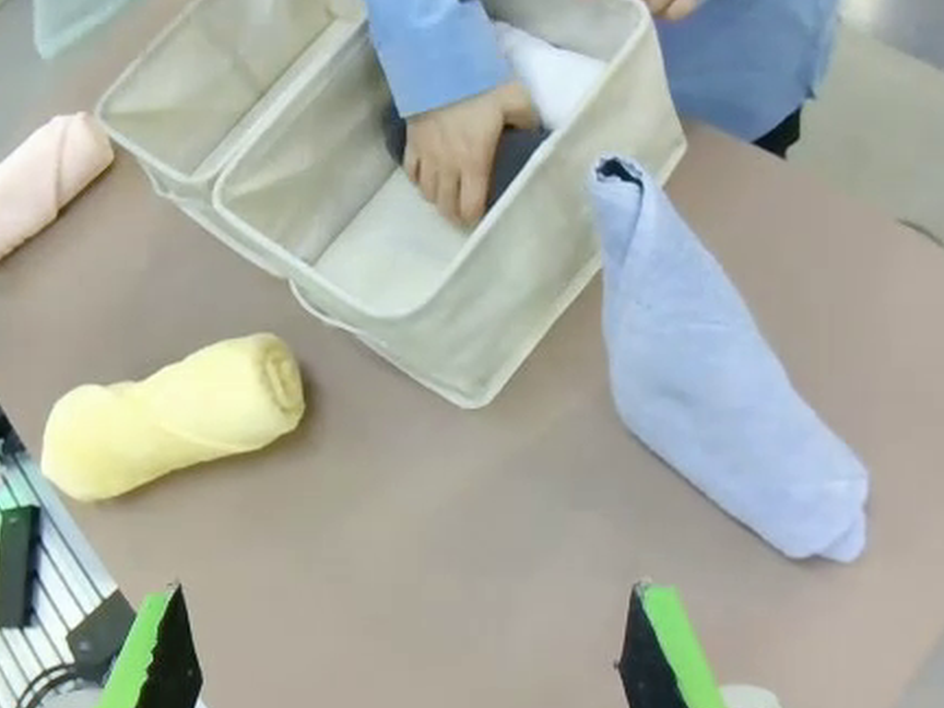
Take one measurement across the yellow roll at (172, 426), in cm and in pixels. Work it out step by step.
Real span ~ 7.6 cm
Edge pixels: (156, 374), (185, 465)
Apparent span = sqrt((185 - 156)**2 + (465 - 374)**2) = 96 px
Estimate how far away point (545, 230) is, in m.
0.490
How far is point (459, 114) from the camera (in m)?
0.548
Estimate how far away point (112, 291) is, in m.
0.775
